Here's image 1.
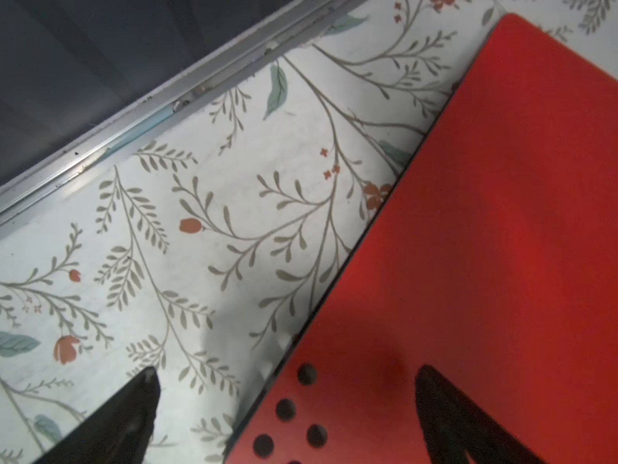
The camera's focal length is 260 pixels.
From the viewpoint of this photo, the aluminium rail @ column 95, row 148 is 0.125 m away.
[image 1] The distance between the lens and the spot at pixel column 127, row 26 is 0.126 m.
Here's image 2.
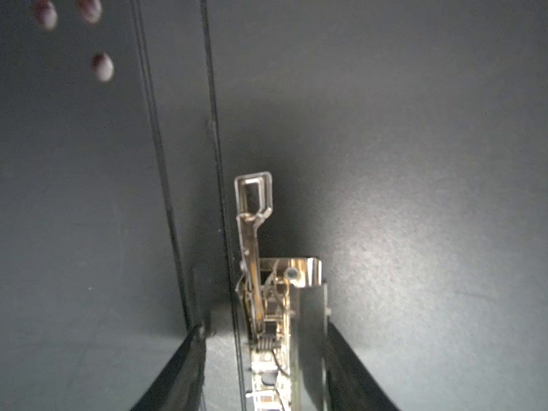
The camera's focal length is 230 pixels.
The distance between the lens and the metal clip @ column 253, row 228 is 0.076 m.
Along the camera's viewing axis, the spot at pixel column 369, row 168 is 0.079 m out.
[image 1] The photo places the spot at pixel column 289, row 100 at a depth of 0.134 m.
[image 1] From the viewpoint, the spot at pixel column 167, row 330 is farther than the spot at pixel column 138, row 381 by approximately 0.040 m.
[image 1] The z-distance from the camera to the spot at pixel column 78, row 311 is 0.116 m.
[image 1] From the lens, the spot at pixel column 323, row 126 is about 0.133 m away.
